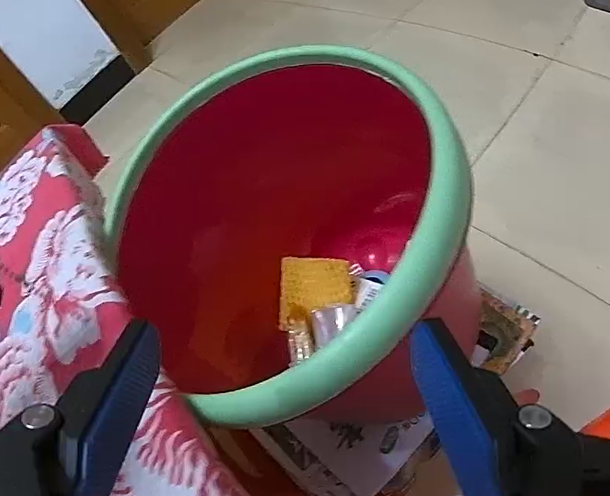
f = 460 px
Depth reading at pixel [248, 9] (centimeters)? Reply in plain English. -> I'd say 169.8 centimetres.
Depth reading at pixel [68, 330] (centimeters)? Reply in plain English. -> I'd say 23.3 centimetres.
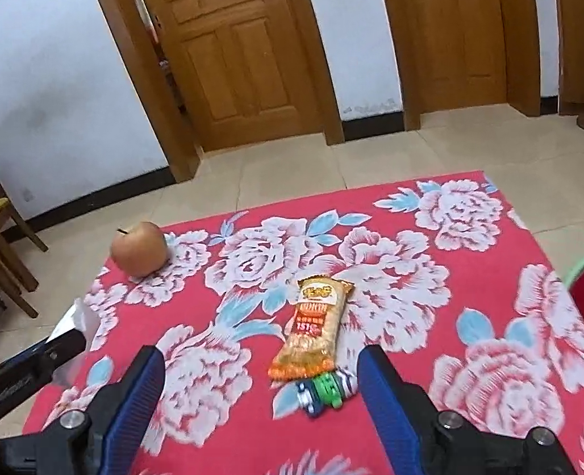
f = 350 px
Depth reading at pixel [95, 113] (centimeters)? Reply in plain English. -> I'd say 163.8 centimetres.
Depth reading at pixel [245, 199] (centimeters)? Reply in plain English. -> I'd say 162.1 centimetres.
